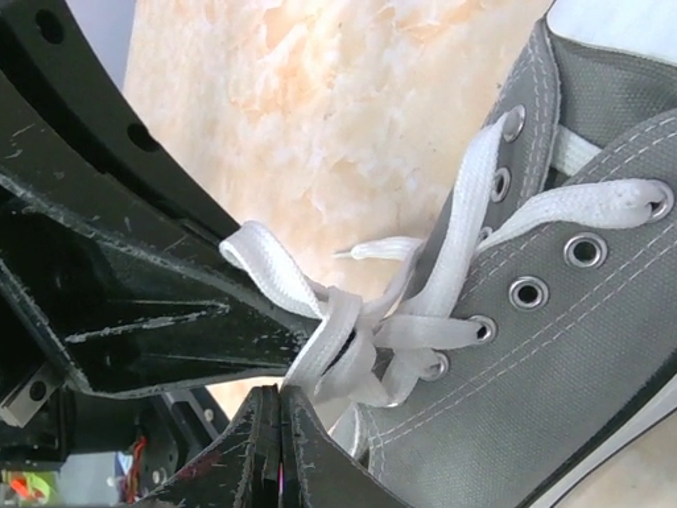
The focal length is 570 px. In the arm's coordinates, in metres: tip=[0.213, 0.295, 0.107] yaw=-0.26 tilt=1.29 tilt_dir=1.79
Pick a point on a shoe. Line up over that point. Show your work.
Shoe: pixel (642, 234)
Going straight down, the gripper lands at: (384, 400)
Gap right in the image ~ 0.068 m
Gap up in the image ~ 0.036 m
Image right, in the arm's axes = (cos(yaw), sin(yaw)) = (cos(-0.26), sin(-0.26)) = (0.966, -0.257)
Image up, in the arm's axes = (-sin(yaw), cos(yaw)) = (0.257, 0.966)
Move = gap right * image right + gap up * image up = 0.068 * (0.966, -0.257) + 0.036 * (0.257, 0.966) = (0.075, 0.017) m
Target = tip + move = (0.213, 0.295) + (0.075, 0.017) = (0.288, 0.312) m
Length of the move = sqrt(0.075**2 + 0.017**2) = 0.077 m
Lined up to begin with (within 0.02 m)? 0.077 >= 0.02, so no
